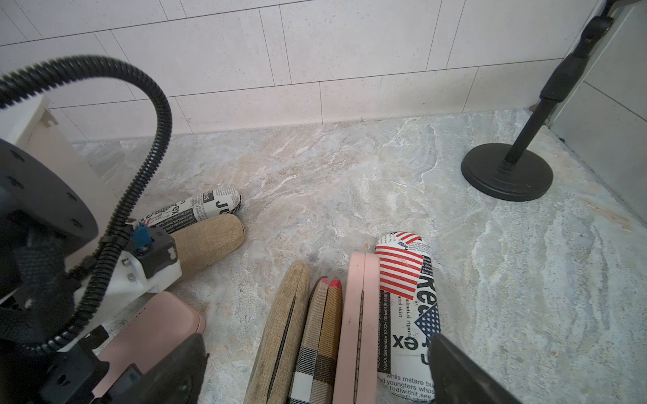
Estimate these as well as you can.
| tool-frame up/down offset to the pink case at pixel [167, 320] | 5.1 inches down |
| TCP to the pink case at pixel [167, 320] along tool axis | 4.7 inches |
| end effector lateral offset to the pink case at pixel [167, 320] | 6.6 inches to the left |
